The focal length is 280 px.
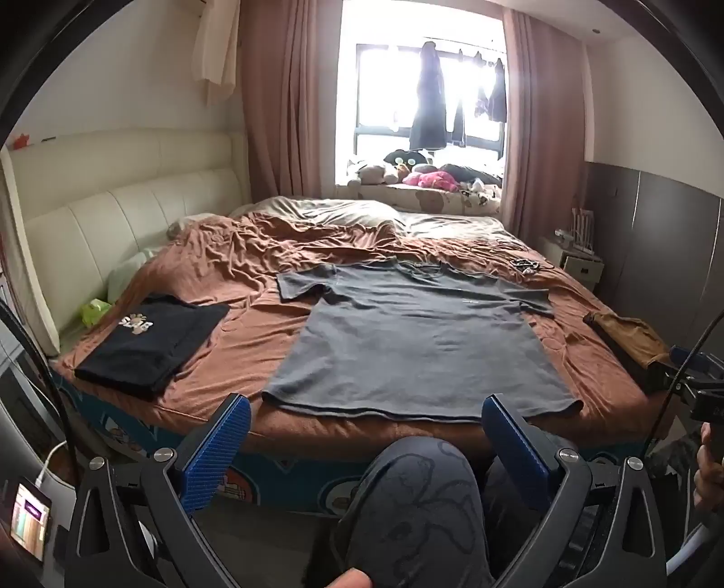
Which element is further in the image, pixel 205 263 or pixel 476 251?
pixel 476 251

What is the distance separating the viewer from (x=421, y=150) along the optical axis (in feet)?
6.726

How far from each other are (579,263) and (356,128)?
2.194 meters

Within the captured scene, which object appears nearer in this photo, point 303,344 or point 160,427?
point 160,427

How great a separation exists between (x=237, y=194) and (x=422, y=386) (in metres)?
1.747

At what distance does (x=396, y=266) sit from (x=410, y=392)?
1.865ft

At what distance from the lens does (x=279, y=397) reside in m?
0.403

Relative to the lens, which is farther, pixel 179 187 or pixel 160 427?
pixel 179 187

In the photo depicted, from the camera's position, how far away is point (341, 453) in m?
0.361

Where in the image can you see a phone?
(30, 516)

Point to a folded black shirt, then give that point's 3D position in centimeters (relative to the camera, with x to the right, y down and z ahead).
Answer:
(154, 344), at (-42.4, 6.1, 44.9)

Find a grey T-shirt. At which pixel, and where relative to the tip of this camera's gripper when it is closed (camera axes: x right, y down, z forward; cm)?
(416,335), offset (11.3, 1.0, 45.5)

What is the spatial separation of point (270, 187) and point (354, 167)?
0.644 meters

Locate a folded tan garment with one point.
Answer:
[629,335]

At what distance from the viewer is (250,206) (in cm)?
159.6

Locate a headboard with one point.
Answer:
(91,235)

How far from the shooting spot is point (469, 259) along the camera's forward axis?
3.143 feet

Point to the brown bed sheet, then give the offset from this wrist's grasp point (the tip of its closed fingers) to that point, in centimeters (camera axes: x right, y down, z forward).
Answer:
(235, 290), offset (-38.4, -10.7, 64.9)

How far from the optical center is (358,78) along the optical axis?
1.794 meters

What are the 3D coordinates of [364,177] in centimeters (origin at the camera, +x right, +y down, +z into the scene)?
(0.4, -94.9, 177.3)

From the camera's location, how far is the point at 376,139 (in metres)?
2.301

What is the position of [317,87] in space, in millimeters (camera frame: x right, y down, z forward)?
(-306, -1505, 1386)

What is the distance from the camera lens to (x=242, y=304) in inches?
27.60
